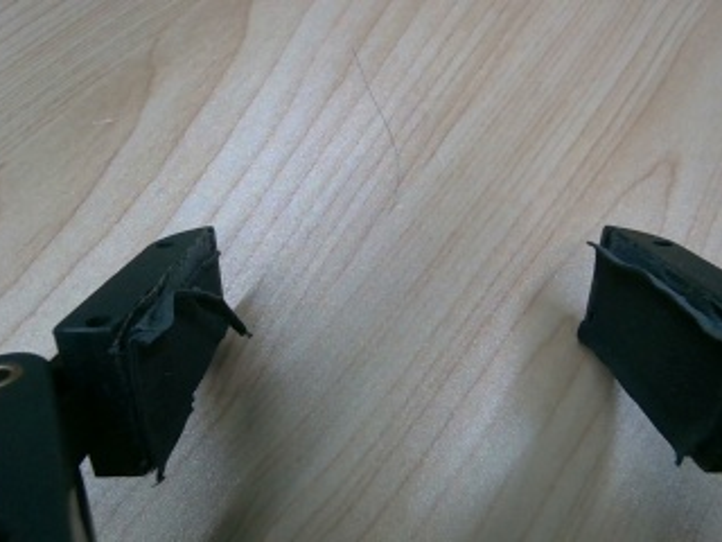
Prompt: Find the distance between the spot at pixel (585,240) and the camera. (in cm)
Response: Estimated at 10.9cm.

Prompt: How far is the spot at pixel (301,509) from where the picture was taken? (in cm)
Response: Close to 8.8cm.

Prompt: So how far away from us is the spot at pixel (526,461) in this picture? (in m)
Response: It's 0.090m away.

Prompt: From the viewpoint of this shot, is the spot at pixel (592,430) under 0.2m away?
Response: Yep.

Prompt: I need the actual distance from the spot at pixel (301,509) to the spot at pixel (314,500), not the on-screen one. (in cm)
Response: Looks like 0.3cm.

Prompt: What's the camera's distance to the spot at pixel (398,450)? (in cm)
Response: 9.1cm from the camera.

